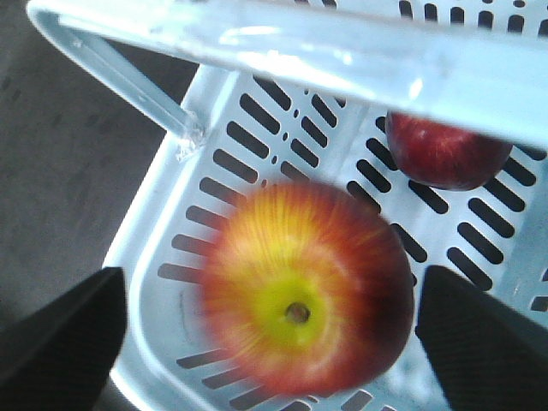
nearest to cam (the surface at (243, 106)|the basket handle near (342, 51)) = The basket handle near (342, 51).
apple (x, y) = (304, 312)
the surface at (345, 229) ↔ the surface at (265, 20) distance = 3.1 inches.
